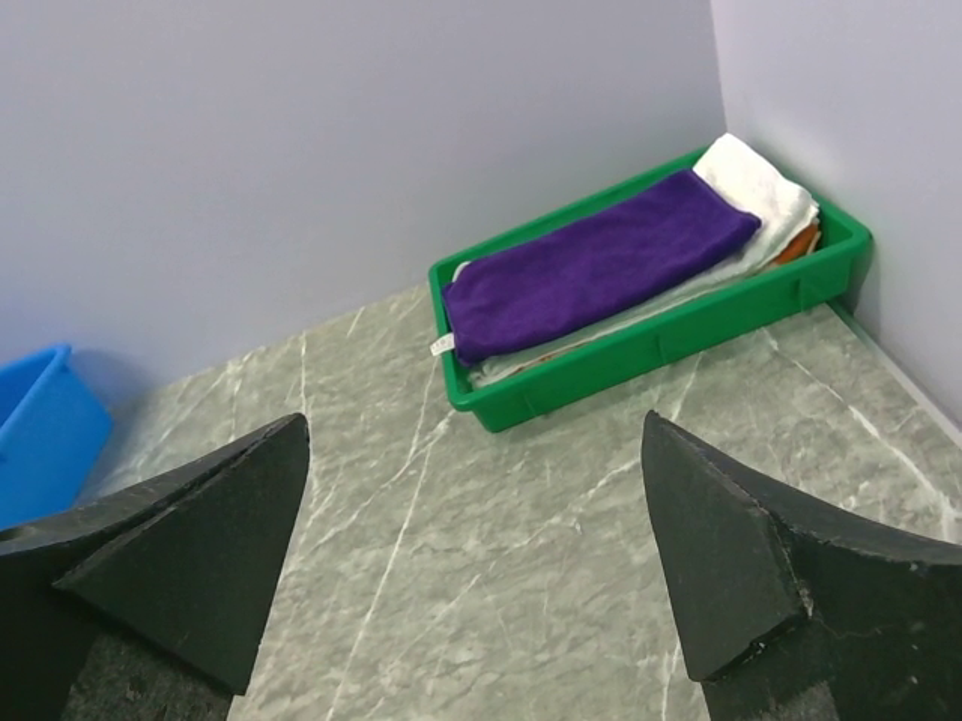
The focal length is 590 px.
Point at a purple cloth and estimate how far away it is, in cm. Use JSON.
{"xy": [522, 296], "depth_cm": 58.5}
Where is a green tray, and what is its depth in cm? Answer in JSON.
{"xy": [813, 278], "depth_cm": 48.7}
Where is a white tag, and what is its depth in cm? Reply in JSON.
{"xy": [445, 344], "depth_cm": 56.6}
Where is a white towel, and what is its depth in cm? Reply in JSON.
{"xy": [729, 165], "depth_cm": 58.7}
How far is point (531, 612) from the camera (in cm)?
41.5
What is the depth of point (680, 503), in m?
0.12
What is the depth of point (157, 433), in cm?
77.2
